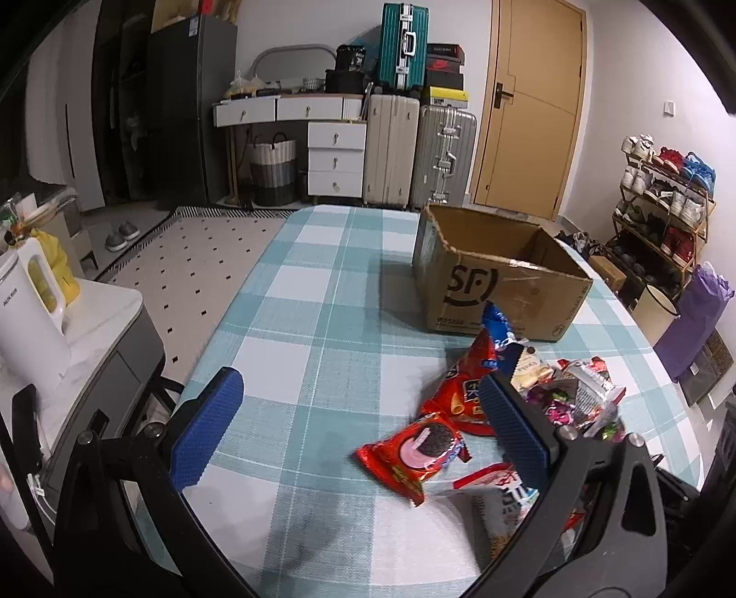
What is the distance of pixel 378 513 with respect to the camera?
0.160 meters

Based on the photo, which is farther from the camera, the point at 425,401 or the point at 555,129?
the point at 555,129

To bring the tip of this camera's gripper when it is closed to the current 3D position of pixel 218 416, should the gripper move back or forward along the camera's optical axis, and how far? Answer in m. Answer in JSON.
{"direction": "back", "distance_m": 0.049}

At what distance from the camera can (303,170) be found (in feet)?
5.703

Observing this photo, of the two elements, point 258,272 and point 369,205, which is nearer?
point 258,272

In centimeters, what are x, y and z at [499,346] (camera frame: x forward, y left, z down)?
(22.6, -12.3, 5.0)

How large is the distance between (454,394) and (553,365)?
0.166 meters

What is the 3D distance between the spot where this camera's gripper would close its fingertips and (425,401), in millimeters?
126

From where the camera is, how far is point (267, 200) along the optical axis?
5.740 feet

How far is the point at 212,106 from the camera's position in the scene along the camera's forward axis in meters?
1.403

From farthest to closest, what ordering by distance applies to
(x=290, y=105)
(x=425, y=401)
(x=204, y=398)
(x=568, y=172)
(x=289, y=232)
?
1. (x=568, y=172)
2. (x=290, y=105)
3. (x=289, y=232)
4. (x=425, y=401)
5. (x=204, y=398)

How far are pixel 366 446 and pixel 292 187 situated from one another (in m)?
1.834

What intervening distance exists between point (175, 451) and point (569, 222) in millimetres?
2841

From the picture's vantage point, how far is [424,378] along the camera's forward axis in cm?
26.8

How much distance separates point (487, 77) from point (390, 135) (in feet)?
3.478

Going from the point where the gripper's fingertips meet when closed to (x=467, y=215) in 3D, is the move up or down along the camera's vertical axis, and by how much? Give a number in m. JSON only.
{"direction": "up", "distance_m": 0.141}

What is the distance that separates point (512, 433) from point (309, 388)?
0.674 feet

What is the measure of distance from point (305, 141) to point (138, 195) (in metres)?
1.499

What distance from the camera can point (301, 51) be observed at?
1.439 m

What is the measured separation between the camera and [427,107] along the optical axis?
1.378 meters

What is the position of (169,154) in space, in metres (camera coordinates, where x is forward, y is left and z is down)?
(1.495, 1.342, -0.944)

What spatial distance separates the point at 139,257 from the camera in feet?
3.989

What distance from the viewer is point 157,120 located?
133.8 cm

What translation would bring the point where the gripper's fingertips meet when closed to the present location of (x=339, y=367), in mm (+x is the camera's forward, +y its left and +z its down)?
(144, 21, 43)

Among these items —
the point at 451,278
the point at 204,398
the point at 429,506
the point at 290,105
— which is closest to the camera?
the point at 204,398

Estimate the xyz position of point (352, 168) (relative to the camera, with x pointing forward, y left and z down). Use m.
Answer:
(1.618, 0.047, -0.735)

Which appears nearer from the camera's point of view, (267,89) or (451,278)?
(451,278)
